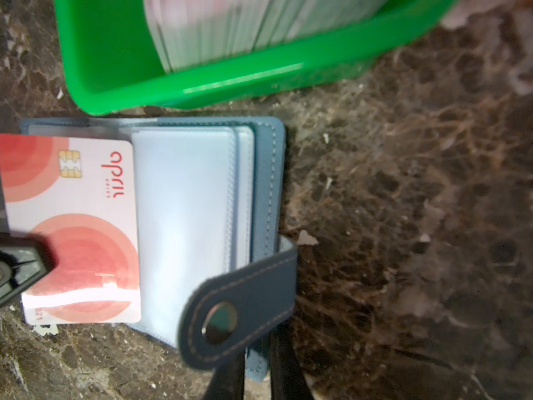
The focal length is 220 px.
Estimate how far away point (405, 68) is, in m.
0.07
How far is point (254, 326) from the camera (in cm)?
6.6
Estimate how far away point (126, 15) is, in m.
0.08
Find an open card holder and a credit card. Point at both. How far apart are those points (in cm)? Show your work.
Open card holder: at (188, 207), depth ≈ 9.5 cm
Credit card: at (77, 207), depth ≈ 10.1 cm
Difference in the image plane ≈ 5.2 cm
Depth difference = 10.1 - 9.5 = 0.6 cm
Straight-line distance = sqrt(difference in the image plane^2 + depth difference^2) = sqrt(5.2^2 + 0.6^2) = 5.2 cm
